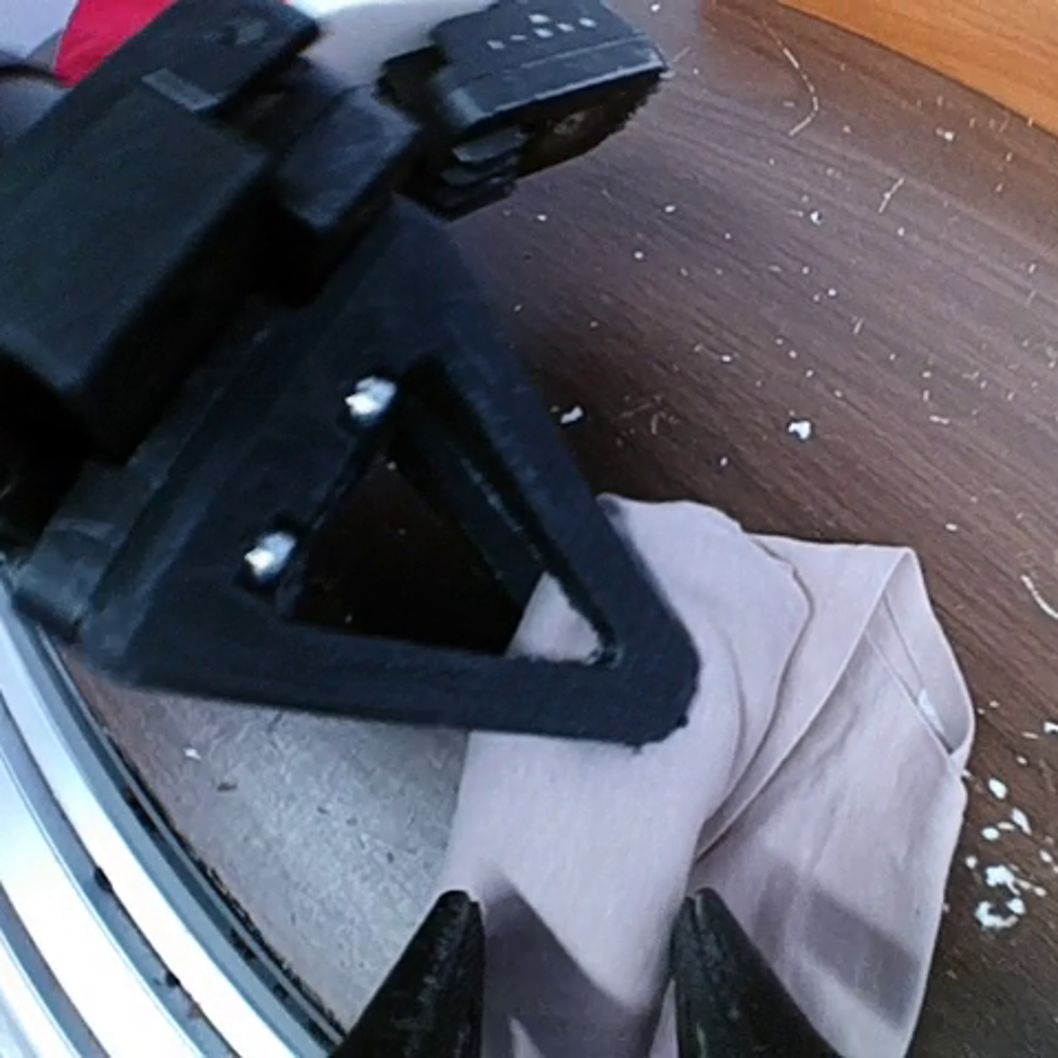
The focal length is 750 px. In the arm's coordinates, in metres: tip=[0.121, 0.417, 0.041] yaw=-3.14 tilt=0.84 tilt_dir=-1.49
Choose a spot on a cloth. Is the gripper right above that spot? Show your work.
Cloth: pixel (807, 794)
Going straight down, the gripper lands at: (579, 923)
Gap right in the picture ≈ 0.037 m
Gap up in the picture ≈ 0.018 m
Picture right, in the arm's axes = (cos(yaw), sin(yaw)) = (cos(-3.14), sin(-3.14)) = (-1.000, -0.002)
Picture up, in the arm's axes = (-sin(yaw), cos(yaw)) = (0.002, -1.000)
Move = gap right × picture right + gap up × picture up = 0.037 × (-1.000, -0.002) + 0.018 × (0.002, -1.000) = (-0.037, -0.018) m
New position = tip + move = (0.121, 0.417) + (-0.037, -0.018) = (0.084, 0.399) m
Distance to move = √((-0.037)² + (-0.018)²) = 0.041 m
Lined up (within 0.02 m)? 0.041 ≥ 0.02, so no
